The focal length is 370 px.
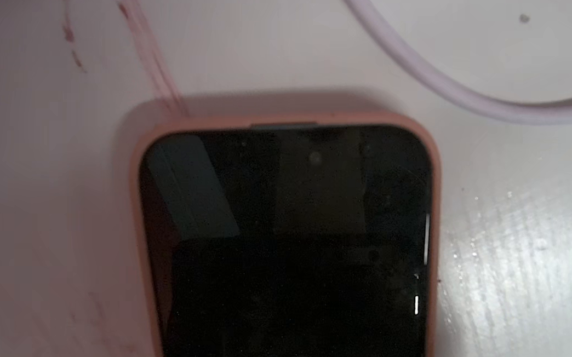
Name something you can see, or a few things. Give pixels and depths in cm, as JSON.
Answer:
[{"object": "phone", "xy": [287, 268], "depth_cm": 9.5}]

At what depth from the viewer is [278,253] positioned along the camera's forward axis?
0.095 meters

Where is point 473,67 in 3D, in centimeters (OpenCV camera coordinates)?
(4.8, -2.6, 9.4)

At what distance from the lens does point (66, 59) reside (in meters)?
0.102

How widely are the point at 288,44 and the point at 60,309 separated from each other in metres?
0.095

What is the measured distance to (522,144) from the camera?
3.74 inches

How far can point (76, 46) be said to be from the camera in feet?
0.334

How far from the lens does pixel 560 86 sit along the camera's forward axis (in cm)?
9.2

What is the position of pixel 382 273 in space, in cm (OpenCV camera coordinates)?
(2.6, 2.3, 9.3)

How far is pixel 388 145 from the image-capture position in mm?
88

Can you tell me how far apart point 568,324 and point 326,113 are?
0.309ft

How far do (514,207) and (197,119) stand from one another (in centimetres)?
8.9

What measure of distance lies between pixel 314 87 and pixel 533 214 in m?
0.070

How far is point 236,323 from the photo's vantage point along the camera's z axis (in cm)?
9.8

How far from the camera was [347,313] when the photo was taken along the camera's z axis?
0.313ft
